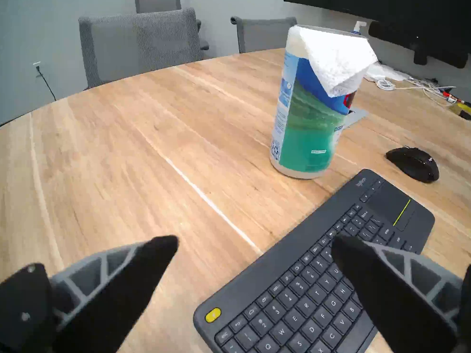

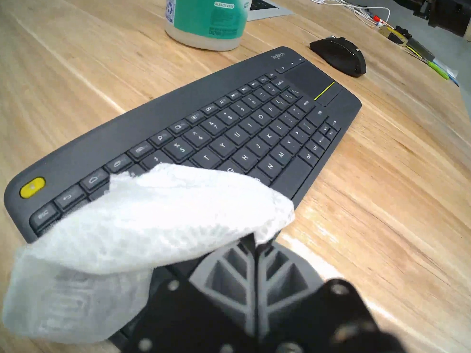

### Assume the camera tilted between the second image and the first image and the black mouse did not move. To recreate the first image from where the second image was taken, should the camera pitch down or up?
Up.

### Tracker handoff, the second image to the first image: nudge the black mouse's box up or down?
Down.

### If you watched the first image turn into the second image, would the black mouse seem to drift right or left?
Left.

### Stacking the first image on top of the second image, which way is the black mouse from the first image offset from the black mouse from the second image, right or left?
Right.

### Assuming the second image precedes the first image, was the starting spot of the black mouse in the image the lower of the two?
No.

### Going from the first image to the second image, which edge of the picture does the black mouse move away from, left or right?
Right.

